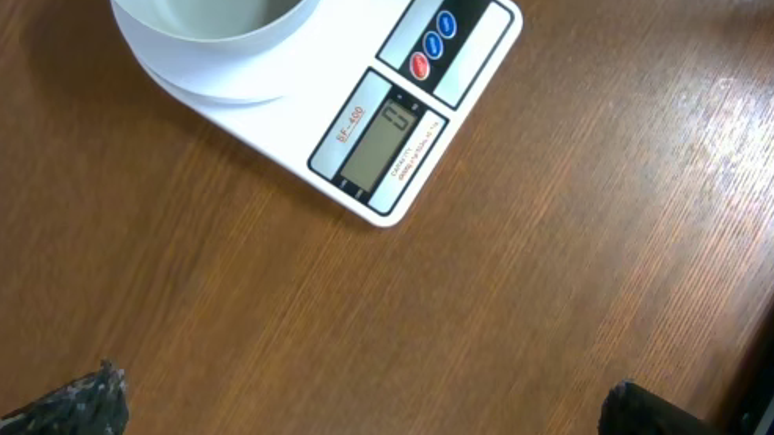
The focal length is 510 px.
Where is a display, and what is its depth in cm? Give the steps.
Location: (390, 127)
Endpoints: (355, 183), (403, 107)
Apparent span = √((403 − 355)² + (183 − 107)²) = 90 px
Physical span ≈ 5.1 cm
Depth = focal length × physical span / apparent span = 510 × 5.1 / 90 = 28.9 cm
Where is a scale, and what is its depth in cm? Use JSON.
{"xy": [347, 101], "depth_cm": 28.9}
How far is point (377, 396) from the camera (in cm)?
30.2
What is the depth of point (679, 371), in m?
0.30
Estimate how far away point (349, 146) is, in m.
0.29
